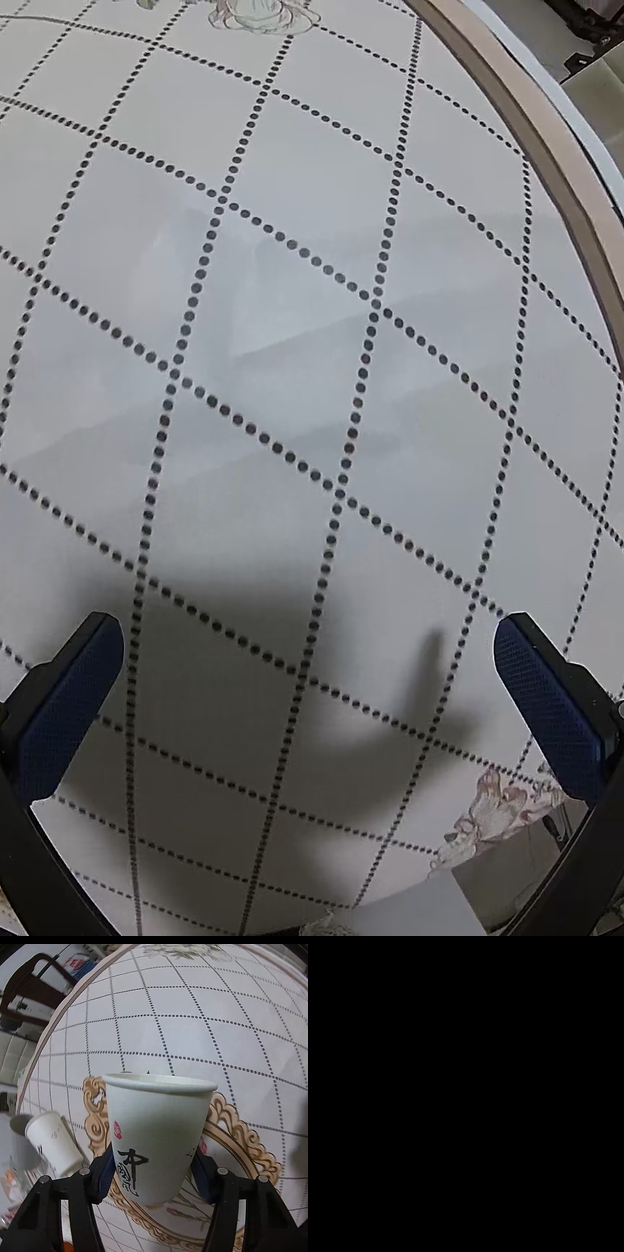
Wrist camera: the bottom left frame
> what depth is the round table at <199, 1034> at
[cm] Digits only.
17
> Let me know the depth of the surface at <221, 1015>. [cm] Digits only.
16
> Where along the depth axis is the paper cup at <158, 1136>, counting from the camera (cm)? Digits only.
7
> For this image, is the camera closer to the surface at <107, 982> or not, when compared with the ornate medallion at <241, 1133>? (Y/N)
N
